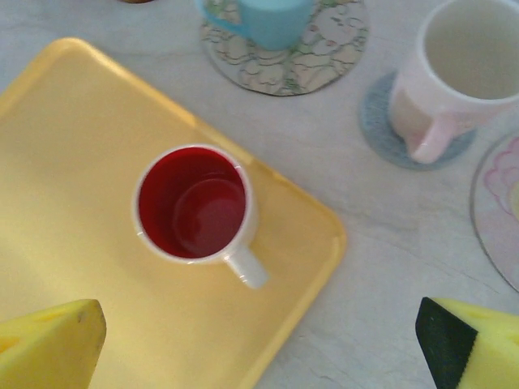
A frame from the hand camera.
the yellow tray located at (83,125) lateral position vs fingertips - Left: 18.3 centimeters.
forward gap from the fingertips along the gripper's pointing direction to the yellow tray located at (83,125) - 26.2 centimeters.
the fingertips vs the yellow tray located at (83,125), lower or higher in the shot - Lower.
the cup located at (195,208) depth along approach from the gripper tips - 19.1 centimeters.
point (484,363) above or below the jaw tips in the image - Below.
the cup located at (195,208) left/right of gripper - Left.
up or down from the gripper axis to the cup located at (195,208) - Down.
